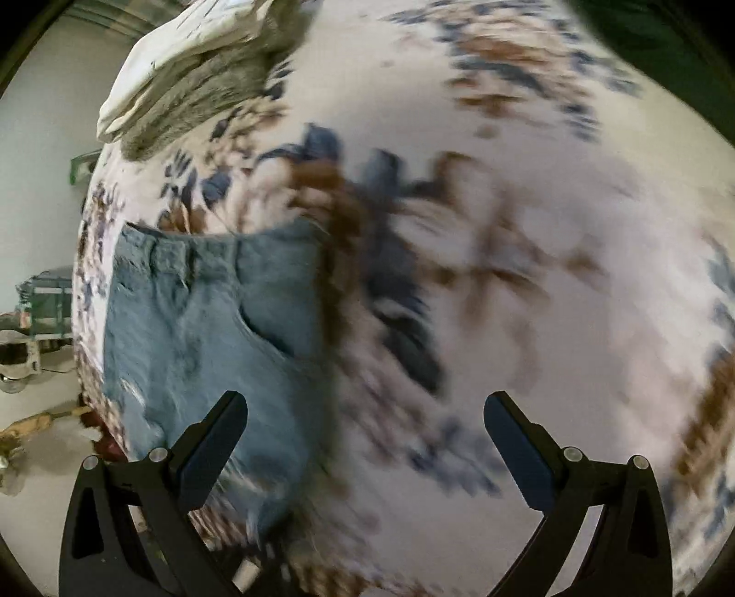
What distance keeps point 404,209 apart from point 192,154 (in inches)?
11.71

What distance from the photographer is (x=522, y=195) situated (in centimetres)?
14.3

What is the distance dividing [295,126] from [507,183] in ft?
0.610

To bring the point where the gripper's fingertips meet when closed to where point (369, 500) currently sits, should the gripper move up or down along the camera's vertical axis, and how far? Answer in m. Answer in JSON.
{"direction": "down", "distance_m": 0.098}

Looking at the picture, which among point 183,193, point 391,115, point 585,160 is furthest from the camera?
point 183,193

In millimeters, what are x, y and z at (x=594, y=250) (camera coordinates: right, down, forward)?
(138, -37, 124)

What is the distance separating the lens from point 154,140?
0.939ft

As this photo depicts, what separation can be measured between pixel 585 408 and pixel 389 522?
153 mm

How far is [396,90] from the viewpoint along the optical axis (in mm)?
176

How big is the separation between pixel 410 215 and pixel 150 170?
443mm

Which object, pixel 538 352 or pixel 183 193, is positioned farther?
pixel 183 193

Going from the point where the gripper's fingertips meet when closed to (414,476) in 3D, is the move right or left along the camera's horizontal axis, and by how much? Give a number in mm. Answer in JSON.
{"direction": "right", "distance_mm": 32}

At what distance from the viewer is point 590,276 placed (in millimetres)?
125

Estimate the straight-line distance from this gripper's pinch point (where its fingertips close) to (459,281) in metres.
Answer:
0.082

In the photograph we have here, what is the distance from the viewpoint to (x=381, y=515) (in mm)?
165

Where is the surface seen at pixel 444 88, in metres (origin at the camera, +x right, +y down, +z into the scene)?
(0.063, -0.173, 0.162)

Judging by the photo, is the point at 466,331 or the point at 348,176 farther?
the point at 348,176

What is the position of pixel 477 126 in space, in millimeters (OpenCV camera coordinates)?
(79, -128, 154)

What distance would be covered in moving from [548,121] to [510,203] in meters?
0.080

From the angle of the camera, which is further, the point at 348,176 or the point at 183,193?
the point at 183,193

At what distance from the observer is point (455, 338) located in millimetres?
157

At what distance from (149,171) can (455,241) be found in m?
0.475

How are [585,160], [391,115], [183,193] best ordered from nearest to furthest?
[585,160]
[391,115]
[183,193]

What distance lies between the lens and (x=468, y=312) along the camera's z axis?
15.5 centimetres

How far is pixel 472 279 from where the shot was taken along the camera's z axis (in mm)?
155

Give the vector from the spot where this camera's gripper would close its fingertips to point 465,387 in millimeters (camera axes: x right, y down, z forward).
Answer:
(58, 8, 24)

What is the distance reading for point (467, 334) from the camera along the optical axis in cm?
15.4
